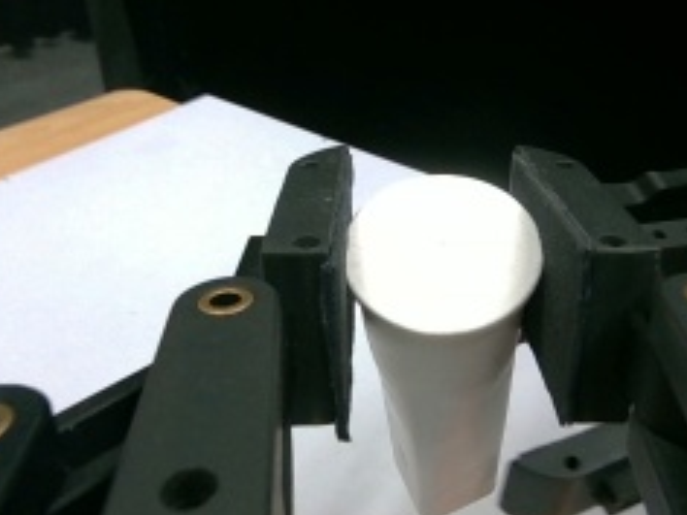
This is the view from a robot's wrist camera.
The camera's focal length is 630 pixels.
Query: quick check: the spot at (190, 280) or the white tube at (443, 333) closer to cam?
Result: The white tube at (443, 333).
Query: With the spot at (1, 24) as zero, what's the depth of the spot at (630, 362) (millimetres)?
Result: Roughly -2098 mm.
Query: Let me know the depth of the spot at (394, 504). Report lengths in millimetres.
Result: Roughly 256 mm.
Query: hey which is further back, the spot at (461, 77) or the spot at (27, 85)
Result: The spot at (27, 85).
